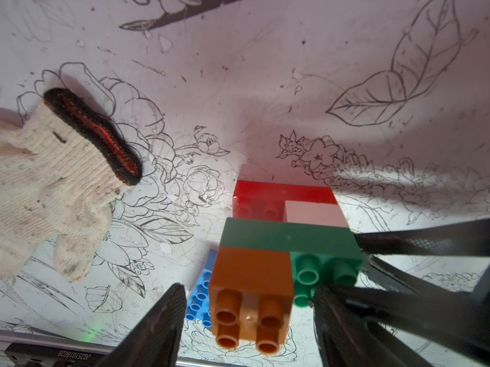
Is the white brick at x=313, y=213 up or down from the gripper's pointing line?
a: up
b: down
a
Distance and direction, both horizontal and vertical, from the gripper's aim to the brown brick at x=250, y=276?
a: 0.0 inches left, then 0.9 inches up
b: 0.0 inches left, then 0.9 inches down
a
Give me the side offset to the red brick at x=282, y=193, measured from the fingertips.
0.8 inches right
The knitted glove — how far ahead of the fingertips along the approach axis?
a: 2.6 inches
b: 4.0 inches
a
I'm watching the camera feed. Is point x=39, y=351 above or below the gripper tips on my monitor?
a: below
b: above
a
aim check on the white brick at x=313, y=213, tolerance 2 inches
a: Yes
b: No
a
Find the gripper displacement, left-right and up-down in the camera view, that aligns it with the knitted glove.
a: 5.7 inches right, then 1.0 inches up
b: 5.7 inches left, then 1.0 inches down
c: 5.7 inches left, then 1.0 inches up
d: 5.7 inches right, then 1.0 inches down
c
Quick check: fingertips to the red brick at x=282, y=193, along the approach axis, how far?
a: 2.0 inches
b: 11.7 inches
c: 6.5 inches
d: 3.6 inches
a
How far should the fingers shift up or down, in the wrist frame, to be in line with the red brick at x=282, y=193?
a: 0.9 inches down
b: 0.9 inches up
b
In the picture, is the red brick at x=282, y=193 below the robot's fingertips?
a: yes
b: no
b
